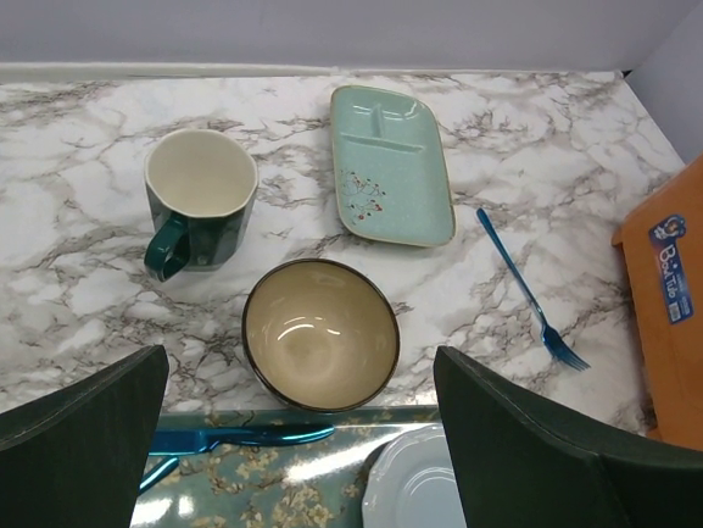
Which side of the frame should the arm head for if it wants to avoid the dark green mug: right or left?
right
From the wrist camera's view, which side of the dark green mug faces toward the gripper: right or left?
right
